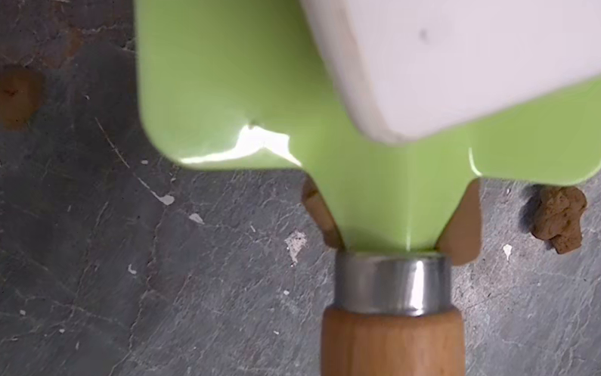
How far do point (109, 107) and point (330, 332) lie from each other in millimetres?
158

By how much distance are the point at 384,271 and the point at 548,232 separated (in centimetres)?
15.5

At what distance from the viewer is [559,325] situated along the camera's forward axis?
8.12 inches

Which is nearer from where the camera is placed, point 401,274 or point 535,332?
point 401,274

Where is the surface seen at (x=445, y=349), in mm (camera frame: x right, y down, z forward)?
(20, 21, 66)

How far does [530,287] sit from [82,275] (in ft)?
0.591

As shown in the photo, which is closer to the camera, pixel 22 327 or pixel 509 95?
pixel 509 95

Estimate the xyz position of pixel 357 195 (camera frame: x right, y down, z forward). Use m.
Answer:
(0.009, 0.001, 0.073)

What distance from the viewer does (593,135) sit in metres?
0.074

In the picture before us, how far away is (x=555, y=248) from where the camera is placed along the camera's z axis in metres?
0.204

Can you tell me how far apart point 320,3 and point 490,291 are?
18.6 centimetres

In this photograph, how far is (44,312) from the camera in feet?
0.681

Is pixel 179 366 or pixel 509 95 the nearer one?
pixel 509 95

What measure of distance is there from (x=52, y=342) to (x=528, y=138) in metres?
0.194

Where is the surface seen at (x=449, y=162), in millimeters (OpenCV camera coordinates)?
(23, -4, 74)

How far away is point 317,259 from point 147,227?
0.212 feet

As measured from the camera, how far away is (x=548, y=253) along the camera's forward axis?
205 mm

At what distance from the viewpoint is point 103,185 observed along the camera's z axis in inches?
8.06

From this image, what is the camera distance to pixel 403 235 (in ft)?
0.232

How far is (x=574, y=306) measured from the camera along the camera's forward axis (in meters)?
0.206

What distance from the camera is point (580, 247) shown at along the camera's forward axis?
0.205m
